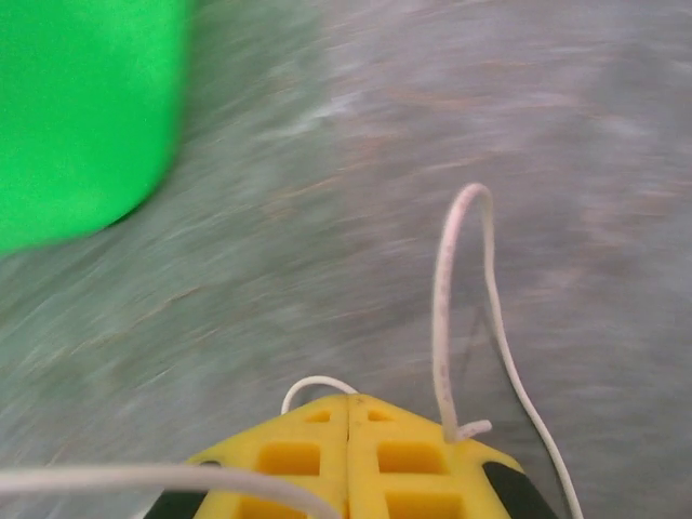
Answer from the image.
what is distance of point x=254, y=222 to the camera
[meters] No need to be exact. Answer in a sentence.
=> From where the picture was taken, point x=254, y=222 is about 0.14 m away.
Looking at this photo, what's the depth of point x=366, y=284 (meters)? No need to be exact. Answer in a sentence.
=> The distance from the camera to point x=366, y=284 is 0.12 m.
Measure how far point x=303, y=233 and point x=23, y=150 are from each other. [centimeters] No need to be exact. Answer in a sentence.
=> The distance from point x=303, y=233 to point x=23, y=150 is 7 cm.
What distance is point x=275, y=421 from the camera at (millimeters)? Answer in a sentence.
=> Relative to the camera, point x=275, y=421 sits at a depth of 78 mm.
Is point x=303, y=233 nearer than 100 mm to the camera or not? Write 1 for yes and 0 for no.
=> 0
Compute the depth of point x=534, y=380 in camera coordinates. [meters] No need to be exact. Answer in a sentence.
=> The estimated depth of point x=534, y=380 from the camera is 0.10 m.
